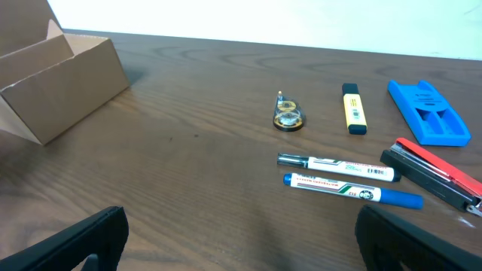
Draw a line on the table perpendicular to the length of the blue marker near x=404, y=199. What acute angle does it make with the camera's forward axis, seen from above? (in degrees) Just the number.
15
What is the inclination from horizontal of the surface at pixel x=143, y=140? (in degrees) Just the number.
0
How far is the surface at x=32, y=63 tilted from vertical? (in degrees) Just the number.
0
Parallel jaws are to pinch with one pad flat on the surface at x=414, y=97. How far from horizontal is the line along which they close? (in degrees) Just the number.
88
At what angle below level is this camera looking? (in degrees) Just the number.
41
